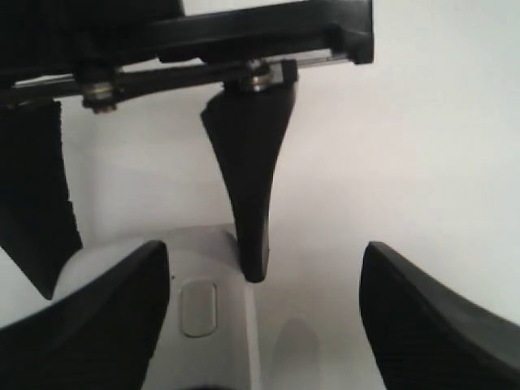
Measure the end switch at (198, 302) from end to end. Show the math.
Physical size ≈ 1.9 cm
Edge pixels: (198, 280), (198, 337)
Size in the image = 337 − 280 = 57 px
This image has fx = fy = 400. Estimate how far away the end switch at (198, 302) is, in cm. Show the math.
Distance from the camera = focal length × physical size ÷ size in the image = 400 × 1.9 ÷ 57 = 13.3 cm
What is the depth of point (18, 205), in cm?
13.6
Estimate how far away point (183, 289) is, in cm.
14.1
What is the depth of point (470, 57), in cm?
22.4
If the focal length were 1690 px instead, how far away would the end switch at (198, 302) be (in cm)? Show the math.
Distance from the camera = focal length × physical size ÷ size in the image = 1690 × 1.9 ÷ 57 = 56.3 cm
